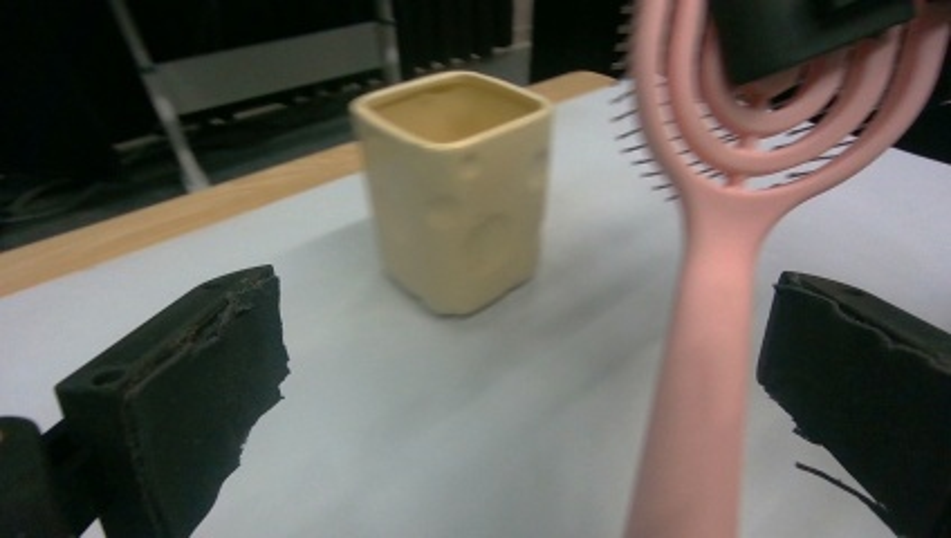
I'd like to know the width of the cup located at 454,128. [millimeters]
97

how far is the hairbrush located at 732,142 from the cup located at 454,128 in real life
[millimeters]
193

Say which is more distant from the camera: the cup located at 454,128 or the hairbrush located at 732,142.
cup

